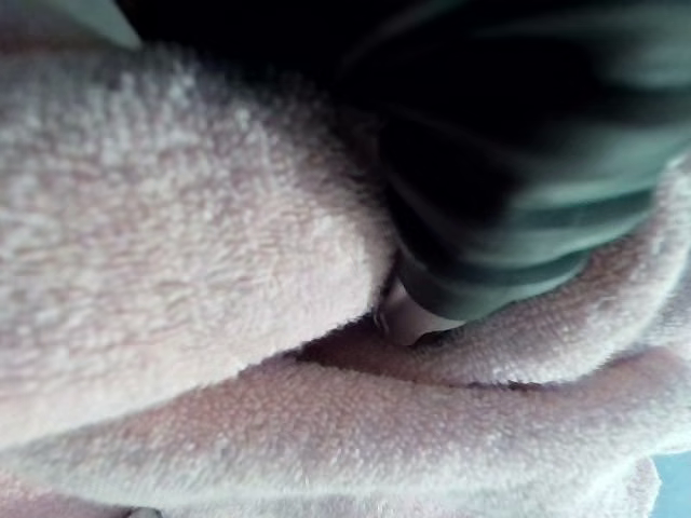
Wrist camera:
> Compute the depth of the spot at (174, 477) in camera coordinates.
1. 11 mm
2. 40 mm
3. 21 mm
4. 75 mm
4
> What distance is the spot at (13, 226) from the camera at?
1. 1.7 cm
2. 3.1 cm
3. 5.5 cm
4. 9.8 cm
3
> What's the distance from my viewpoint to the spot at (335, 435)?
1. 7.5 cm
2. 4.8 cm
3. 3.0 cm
1
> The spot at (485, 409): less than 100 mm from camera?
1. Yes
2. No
1
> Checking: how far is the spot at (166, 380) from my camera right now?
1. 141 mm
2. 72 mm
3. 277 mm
2
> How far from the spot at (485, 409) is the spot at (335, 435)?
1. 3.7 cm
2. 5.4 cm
1
